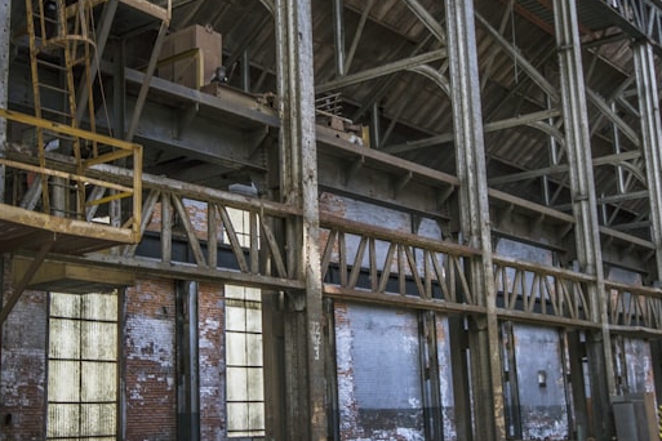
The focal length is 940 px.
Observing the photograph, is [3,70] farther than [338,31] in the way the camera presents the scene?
No

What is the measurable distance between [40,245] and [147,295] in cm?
985

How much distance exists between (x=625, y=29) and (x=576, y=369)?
910 centimetres

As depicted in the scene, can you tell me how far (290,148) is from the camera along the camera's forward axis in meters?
12.5

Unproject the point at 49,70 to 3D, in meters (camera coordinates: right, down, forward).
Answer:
(-3.74, -2.00, 12.33)

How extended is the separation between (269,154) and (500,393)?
5.56m

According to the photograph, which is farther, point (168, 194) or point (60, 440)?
point (60, 440)

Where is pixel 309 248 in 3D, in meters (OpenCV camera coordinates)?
(-0.29, 0.36, 12.20)

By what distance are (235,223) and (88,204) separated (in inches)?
471

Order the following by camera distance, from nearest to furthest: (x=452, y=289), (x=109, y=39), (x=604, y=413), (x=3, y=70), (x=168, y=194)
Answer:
(x=3, y=70), (x=168, y=194), (x=109, y=39), (x=452, y=289), (x=604, y=413)

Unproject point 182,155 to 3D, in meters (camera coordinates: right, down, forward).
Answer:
(-2.23, -0.98, 14.03)

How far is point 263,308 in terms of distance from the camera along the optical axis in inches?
496

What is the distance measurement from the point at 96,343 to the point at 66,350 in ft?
2.07

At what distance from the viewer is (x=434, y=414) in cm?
2478

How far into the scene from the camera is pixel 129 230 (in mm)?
8698

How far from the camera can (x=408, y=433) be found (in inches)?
953

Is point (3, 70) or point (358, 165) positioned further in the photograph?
point (358, 165)

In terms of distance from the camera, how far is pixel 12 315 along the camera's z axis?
15.9 metres

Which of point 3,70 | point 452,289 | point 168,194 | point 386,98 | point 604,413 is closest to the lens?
point 3,70

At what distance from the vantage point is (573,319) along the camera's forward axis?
59.8 feet

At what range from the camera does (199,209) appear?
1922cm

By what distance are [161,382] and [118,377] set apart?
1022 millimetres

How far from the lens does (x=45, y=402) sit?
16259 millimetres
